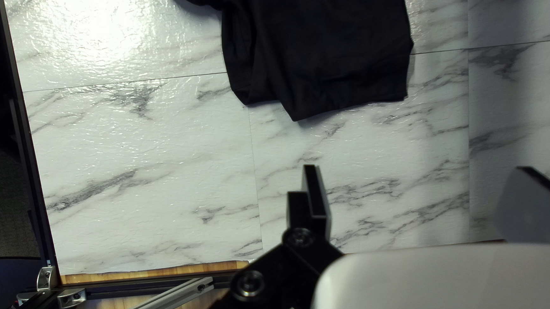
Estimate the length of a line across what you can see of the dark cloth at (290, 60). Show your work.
True size ~ 24.7 cm
Endpoints: (224, 60), (408, 60)
Size in the image = 408 - 224 = 184 px
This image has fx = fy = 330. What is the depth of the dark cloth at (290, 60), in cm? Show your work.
Distance from the camera = focal length * true size / size in the image = 330 * 24.7 / 184 = 44.3 cm
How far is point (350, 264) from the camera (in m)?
0.077
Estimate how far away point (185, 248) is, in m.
0.493
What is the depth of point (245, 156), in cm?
47.3
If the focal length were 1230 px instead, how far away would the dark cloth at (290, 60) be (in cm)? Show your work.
Distance from the camera = focal length * true size / size in the image = 1230 * 24.7 / 184 = 165.1 cm
